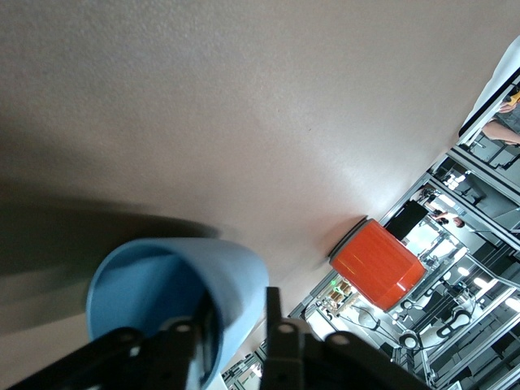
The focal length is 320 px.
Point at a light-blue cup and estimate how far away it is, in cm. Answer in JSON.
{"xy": [152, 280], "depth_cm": 19.3}
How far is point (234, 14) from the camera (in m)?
0.116
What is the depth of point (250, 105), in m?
0.161
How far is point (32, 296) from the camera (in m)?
0.144
